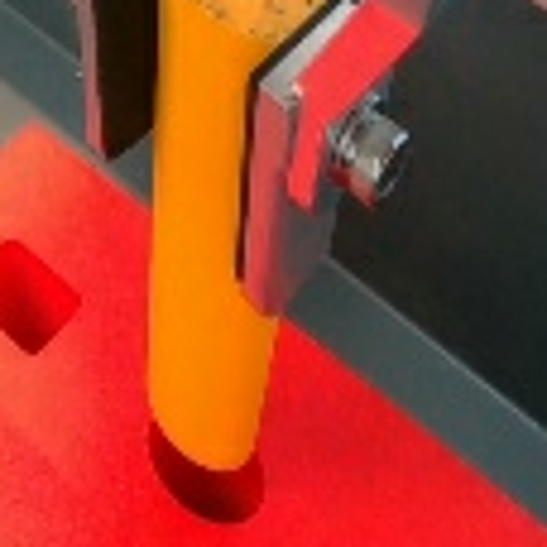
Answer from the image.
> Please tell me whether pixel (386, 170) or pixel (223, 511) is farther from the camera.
Pixel (223, 511)
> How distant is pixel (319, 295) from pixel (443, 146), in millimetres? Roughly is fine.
67 mm
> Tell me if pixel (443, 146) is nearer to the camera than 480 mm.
Yes
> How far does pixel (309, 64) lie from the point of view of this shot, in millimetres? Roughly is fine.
117 mm
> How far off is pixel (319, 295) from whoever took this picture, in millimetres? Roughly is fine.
319 mm
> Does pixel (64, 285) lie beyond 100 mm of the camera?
Yes
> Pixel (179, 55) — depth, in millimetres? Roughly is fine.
137 mm
